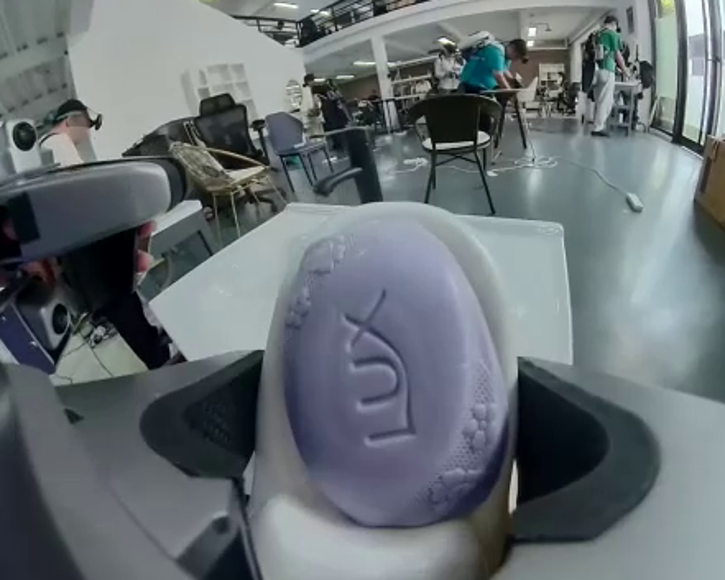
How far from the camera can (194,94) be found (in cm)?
253.4

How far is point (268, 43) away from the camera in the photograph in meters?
3.037

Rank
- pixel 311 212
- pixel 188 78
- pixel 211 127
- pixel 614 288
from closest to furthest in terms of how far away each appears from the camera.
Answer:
pixel 311 212, pixel 614 288, pixel 211 127, pixel 188 78

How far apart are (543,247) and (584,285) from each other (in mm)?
796

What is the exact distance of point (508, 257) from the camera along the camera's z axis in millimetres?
296

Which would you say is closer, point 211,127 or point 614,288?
point 614,288

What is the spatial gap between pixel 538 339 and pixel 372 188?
315 millimetres

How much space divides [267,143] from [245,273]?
86.91 inches

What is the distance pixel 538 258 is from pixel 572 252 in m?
0.965

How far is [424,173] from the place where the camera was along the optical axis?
2012 mm

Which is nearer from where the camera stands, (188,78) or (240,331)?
(240,331)

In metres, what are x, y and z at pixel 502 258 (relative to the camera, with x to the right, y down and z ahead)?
(0.183, -0.036, 0.297)

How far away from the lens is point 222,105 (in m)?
1.793

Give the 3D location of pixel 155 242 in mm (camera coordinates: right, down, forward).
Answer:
(-844, -154, 857)

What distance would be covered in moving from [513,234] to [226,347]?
425mm

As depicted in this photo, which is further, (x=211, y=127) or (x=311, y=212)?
(x=211, y=127)

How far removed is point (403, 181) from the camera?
6.470 ft

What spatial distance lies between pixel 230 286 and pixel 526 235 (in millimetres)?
483

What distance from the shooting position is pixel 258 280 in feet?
1.376

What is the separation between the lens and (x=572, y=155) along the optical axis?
1.687m

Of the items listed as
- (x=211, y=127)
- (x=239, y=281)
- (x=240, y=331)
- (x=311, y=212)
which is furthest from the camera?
(x=211, y=127)

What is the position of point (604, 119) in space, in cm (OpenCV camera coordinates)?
(322.2, -210.9, 191.3)

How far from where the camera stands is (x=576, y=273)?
828 mm
